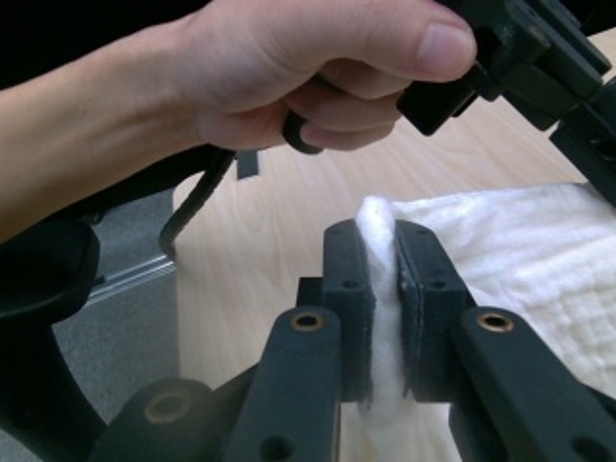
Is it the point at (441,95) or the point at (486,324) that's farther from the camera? point at (441,95)
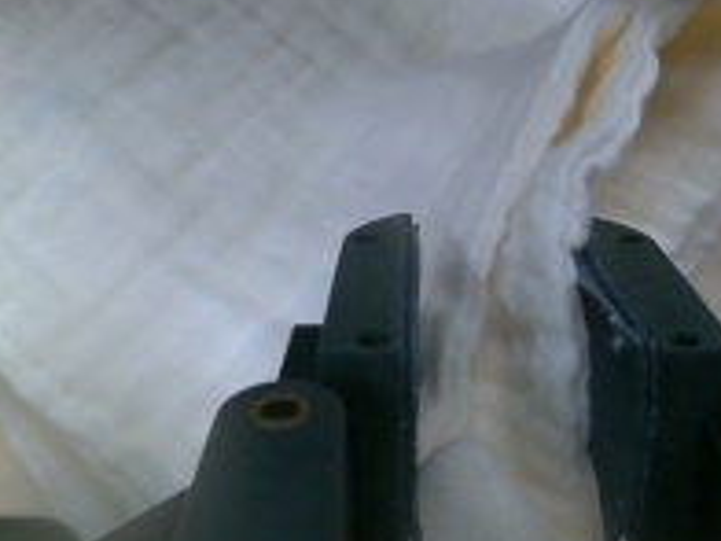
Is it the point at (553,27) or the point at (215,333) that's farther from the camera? point at (553,27)
